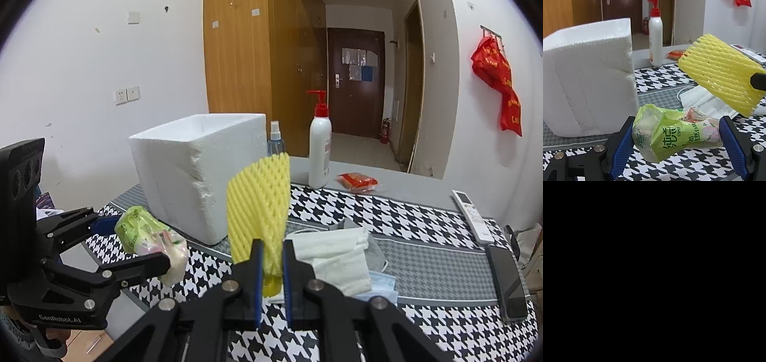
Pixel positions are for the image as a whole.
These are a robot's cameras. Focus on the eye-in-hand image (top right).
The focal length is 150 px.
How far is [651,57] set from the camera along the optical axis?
43.7cm

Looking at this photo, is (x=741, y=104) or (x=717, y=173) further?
(x=717, y=173)

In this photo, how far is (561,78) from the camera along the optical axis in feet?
0.56

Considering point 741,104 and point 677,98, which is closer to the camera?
point 741,104

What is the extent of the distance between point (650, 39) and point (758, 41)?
194.9cm

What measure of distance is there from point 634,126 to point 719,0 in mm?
1588

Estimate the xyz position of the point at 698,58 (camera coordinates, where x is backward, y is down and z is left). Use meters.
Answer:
(-0.173, -0.039, -0.054)

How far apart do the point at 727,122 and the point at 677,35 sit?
7.008ft

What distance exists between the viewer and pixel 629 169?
0.19 meters

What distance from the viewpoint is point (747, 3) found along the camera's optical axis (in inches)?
46.77

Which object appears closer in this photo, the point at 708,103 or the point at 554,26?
the point at 708,103

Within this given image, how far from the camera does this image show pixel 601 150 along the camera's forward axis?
0.08 metres

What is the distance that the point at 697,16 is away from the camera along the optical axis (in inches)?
55.21

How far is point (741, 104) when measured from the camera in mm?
146

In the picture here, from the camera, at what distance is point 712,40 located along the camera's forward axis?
0.17 m

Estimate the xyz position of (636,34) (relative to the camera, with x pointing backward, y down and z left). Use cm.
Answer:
(-370.6, -145.2, 52.0)

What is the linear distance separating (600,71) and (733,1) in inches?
65.80

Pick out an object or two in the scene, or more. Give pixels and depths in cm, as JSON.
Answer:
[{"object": "white foam box", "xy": [580, 84], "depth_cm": 18.2}, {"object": "sleeve", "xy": [721, 75], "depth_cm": 15.9}, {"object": "green tissue pack", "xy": [675, 134], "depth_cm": 9.3}]
